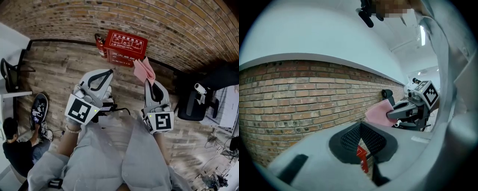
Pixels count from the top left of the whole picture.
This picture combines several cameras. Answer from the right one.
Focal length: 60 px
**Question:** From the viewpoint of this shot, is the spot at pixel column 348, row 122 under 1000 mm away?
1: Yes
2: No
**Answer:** 1: Yes

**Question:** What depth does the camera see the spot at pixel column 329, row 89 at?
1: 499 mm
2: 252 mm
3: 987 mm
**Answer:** 1: 499 mm

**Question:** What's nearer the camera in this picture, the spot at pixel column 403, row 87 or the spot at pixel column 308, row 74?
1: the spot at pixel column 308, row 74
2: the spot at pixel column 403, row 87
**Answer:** 1: the spot at pixel column 308, row 74

